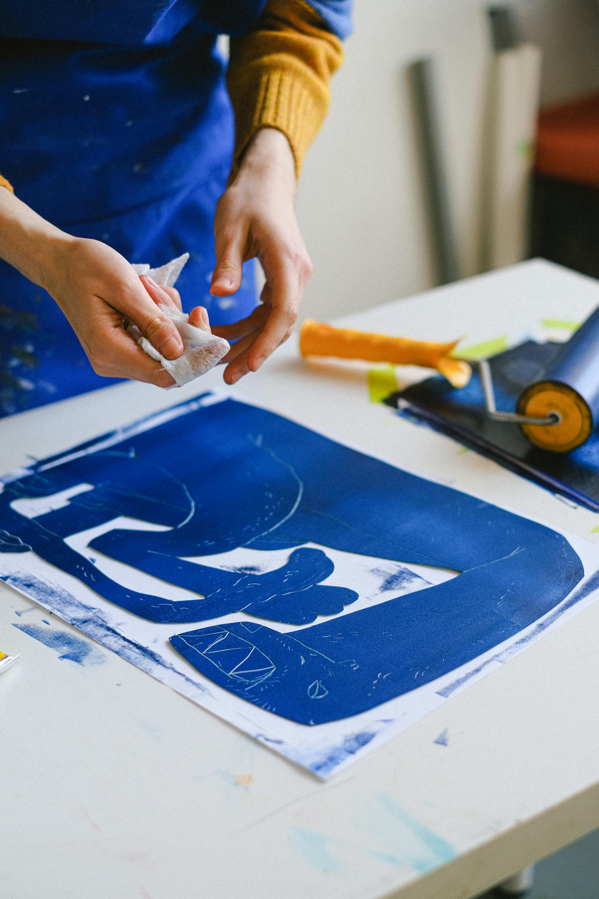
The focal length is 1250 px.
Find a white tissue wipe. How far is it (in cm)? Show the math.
Location: (190, 334)
Edges: (157, 269), (197, 376)
Apparent span = √((197 − 157)² + (376 − 269)²) = 114 px
Actual span ≈ 8.0 cm
Depth = focal length × actual span / apparent span = 1250 × 8.0 / 114 = 87.7 cm
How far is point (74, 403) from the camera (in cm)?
111.8
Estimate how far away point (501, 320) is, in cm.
123.2
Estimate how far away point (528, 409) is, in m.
1.00
